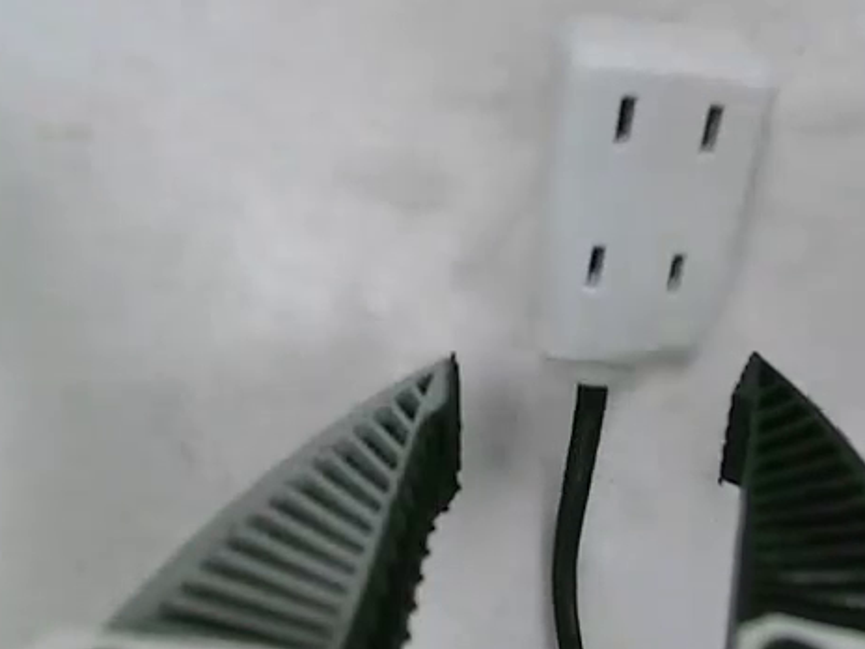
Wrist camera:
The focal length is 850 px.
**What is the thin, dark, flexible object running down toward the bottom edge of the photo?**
It is a black electrical cord.

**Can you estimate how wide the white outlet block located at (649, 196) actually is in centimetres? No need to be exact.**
3 centimetres, roughly.

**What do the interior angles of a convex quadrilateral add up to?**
They add up to 360 degrees.

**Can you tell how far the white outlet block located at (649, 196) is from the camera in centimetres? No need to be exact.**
Around 13 centimetres.

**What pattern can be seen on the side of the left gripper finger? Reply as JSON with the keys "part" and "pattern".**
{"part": "left gripper finger", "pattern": "parallel ribs"}

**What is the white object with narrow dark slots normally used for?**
Plugging in electrical devices

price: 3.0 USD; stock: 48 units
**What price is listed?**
The listed price is 3.0 USD.

